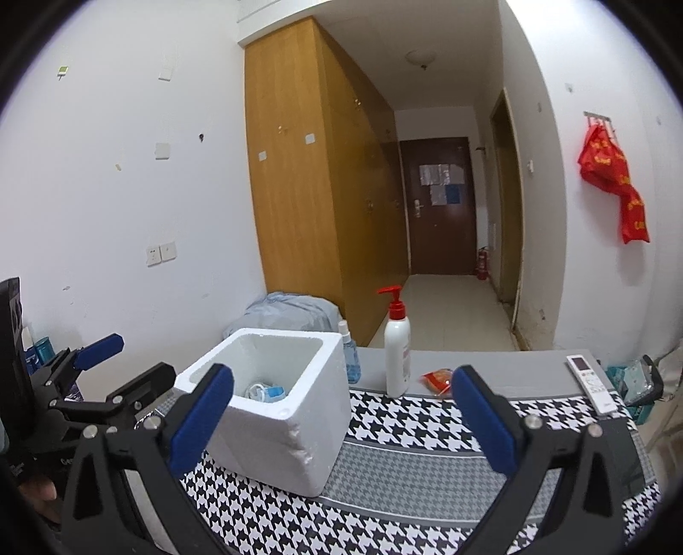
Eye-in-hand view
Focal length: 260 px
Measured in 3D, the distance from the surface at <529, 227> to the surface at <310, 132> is 1.59 meters.
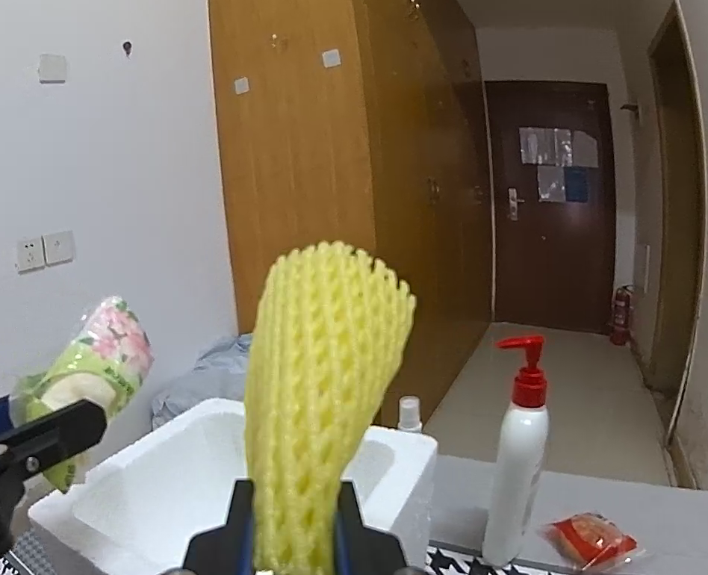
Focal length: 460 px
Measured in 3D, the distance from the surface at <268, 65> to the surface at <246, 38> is 0.16 meters.
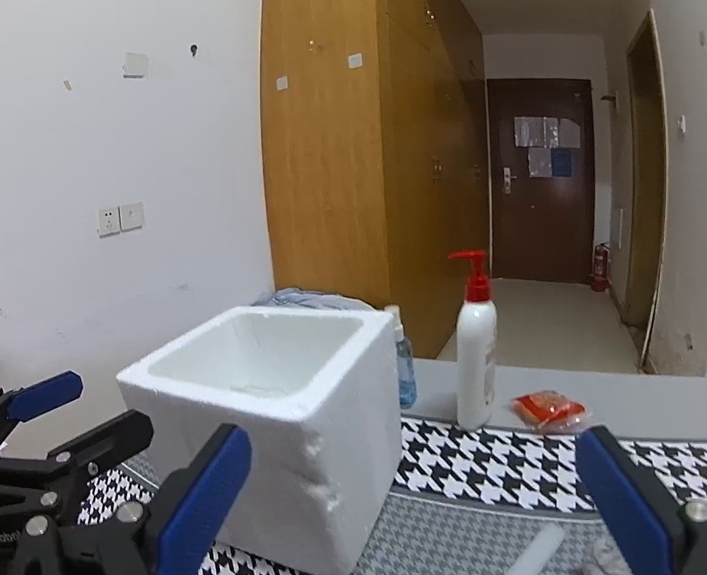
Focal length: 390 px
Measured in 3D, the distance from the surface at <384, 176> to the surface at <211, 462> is 1.47 meters.
